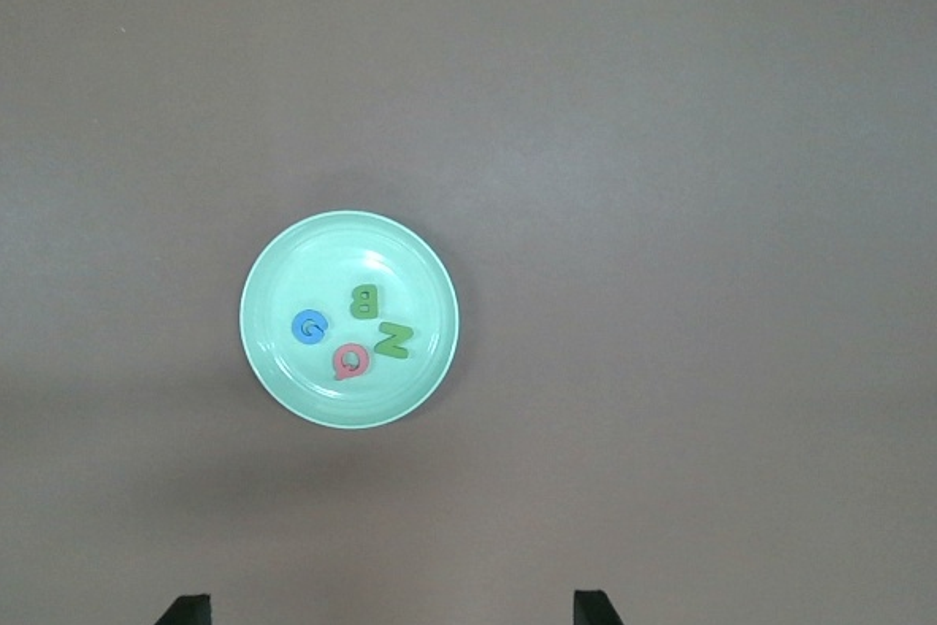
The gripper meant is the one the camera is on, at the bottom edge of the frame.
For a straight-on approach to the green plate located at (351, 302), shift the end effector 0.062 m to the left and 0.084 m up.
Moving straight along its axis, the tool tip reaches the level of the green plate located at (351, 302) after 0.425 m.
